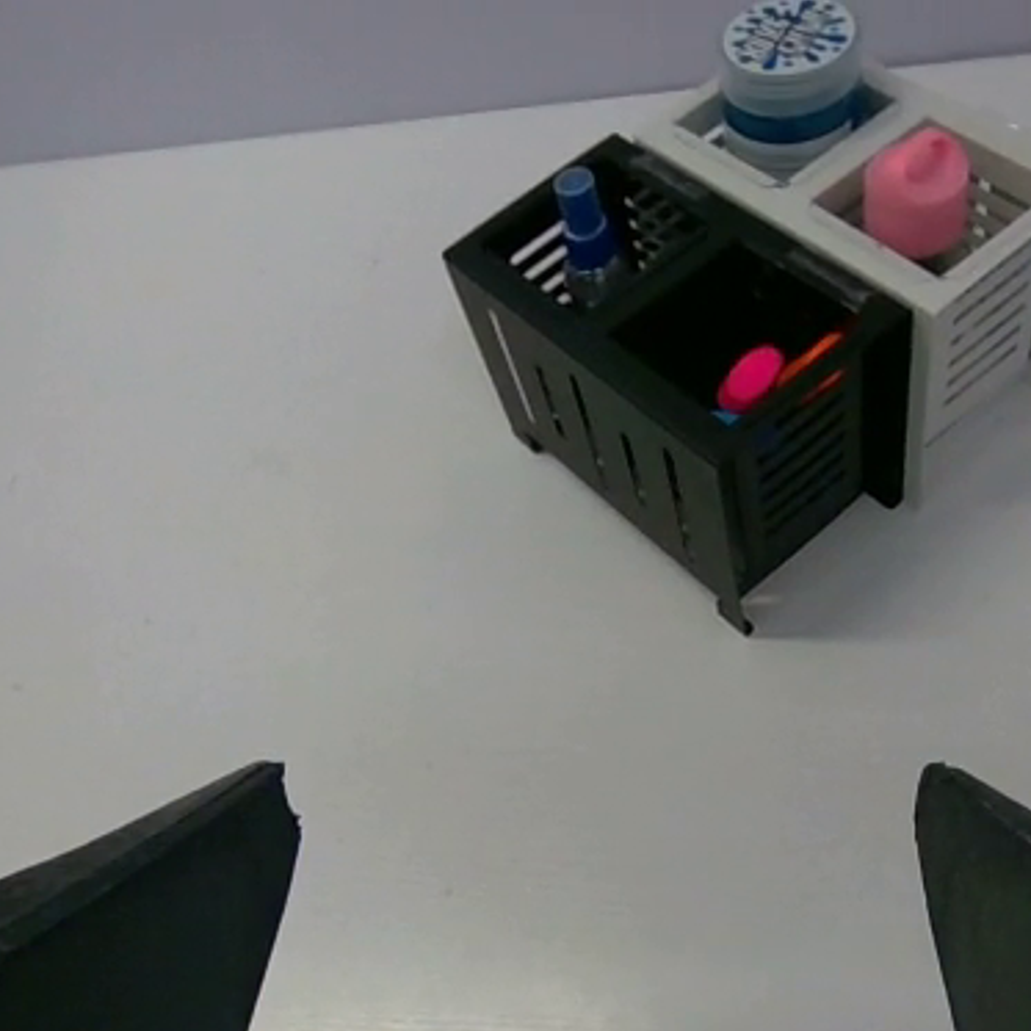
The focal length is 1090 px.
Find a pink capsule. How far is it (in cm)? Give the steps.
Position in the image: (921, 194)
Opposite edges: (919, 131), (919, 263)
Apparent span = 263 - 131 = 132 px
Physical span ~ 5.0 cm
Depth = focal length * physical span / apparent span = 1090 * 5.0 / 132 = 41.3 cm
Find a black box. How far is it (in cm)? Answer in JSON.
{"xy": [620, 451], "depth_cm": 48.0}
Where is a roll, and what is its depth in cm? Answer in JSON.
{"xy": [794, 51], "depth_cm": 46.1}
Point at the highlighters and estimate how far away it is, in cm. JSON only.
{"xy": [758, 371], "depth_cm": 42.8}
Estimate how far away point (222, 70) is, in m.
0.756
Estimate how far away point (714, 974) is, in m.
0.445
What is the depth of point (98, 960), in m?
0.097
